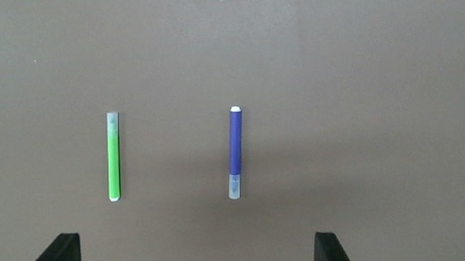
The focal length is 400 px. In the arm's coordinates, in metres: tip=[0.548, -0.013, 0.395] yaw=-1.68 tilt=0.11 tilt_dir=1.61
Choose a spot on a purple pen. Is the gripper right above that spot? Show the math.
Purple pen: at (235, 114)
Going straight down, the gripper lands at: (248, 106)
Gap right in the picture ≈ -0.019 m
Gap up in the picture ≈ -0.009 m
Picture right, in the arm's axes = (cos(yaw), sin(yaw)) = (cos(-1.68), sin(-1.68)) = (-0.109, -0.994)
Picture up, in the arm's axes = (-sin(yaw), cos(yaw)) = (0.994, -0.109)
Move = gap right · picture right + gap up · picture up = -0.019 · (-0.109, -0.994) + (-0.009) · (0.994, -0.109) = (-0.007, 0.020) m
Goal = tip + move = (0.548, -0.013) + (-0.007, 0.020) = (0.541, 0.007) m
Length of the move = √((-0.007)² + 0.020²) = 0.021 m
Lined up (within 0.02 m)? 0.021 ≥ 0.02, so no
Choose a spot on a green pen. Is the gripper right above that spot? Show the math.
Green pen: at (112, 118)
Going straight down, the gripper lands at: (248, 106)
Gap right in the picture ≈ -0.197 m
Gap up in the picture ≈ -0.015 m
Picture right, in the arm's axes = (cos(yaw), sin(yaw)) = (cos(-1.68), sin(-1.68)) = (-0.109, -0.994)
Picture up, in the arm's axes = (-sin(yaw), cos(yaw)) = (0.994, -0.109)
Move = gap right · picture right + gap up · picture up = -0.197 · (-0.109, -0.994) + (-0.015) · (0.994, -0.109) = (0.007, 0.197) m
Goal = tip + move = (0.548, -0.013) + (0.007, 0.197) = (0.555, 0.184) m
Length of the move = √(0.007² + 0.197²) = 0.197 m
Lined up (within 0.02 m)? 0.197 ≥ 0.02, so no
